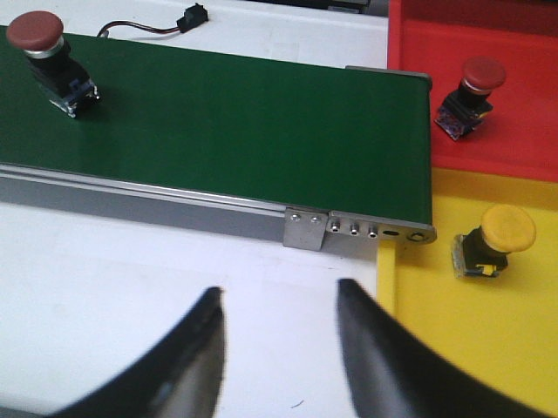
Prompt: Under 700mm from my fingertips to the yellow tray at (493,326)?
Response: Yes.

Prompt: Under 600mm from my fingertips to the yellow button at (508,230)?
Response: Yes.

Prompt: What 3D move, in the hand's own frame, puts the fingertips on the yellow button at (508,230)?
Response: 164mm to the right, 57mm down, 179mm forward.

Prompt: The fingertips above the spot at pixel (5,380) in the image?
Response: Yes.

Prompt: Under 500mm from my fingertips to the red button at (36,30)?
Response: Yes.

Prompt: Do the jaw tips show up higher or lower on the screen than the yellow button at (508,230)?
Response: Lower.

